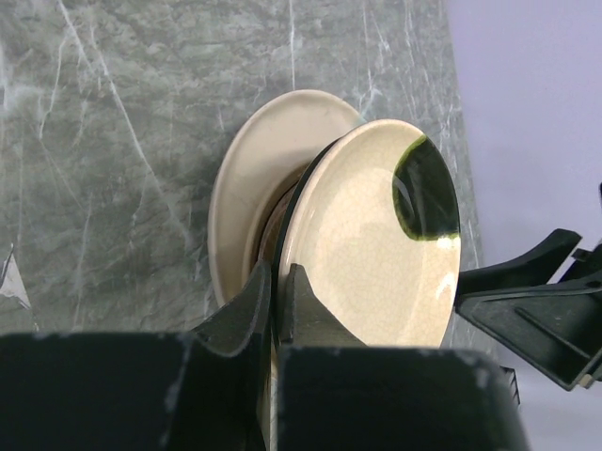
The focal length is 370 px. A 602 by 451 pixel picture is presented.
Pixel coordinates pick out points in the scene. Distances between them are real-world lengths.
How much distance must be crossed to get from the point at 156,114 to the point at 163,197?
0.052 m

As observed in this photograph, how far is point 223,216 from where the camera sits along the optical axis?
7.86 inches

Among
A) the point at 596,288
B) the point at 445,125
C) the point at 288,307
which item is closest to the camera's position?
the point at 288,307

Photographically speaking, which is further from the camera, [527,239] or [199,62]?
[527,239]

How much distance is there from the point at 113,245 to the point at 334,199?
0.128 metres

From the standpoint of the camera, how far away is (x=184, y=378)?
0.116ft

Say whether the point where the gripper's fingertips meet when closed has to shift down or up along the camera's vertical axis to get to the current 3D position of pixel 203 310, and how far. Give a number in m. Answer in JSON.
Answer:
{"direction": "down", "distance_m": 0.037}

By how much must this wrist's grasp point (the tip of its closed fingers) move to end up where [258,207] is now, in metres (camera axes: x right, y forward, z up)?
(-0.019, 0.069, 0.030)

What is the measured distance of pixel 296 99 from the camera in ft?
0.791

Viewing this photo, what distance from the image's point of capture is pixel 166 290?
0.744 feet

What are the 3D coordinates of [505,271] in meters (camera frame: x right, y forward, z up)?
(0.158, 0.280, -0.033)

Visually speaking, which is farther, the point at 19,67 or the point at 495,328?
the point at 495,328

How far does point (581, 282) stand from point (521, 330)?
0.151 feet

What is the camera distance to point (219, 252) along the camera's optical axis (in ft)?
0.640

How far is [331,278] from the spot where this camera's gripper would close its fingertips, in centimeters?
3.5

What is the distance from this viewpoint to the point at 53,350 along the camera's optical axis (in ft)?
0.108

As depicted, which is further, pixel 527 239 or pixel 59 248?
pixel 527 239

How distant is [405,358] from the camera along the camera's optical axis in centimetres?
3.3

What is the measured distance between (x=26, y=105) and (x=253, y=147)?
0.377ft

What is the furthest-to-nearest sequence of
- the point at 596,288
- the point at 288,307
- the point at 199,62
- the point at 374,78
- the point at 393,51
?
the point at 393,51, the point at 374,78, the point at 199,62, the point at 596,288, the point at 288,307

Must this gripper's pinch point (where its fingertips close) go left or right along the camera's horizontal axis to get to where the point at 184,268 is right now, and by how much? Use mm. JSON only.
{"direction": "left", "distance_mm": 68}

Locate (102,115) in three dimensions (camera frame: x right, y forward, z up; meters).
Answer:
(-0.111, 0.206, 0.064)

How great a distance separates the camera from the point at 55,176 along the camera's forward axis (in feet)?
0.617

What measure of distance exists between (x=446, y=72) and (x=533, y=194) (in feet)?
0.778

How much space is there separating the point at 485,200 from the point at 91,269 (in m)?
0.612

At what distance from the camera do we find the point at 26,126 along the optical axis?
18.0 centimetres

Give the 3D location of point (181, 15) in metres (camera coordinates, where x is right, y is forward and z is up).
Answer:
(-0.079, 0.243, 0.142)
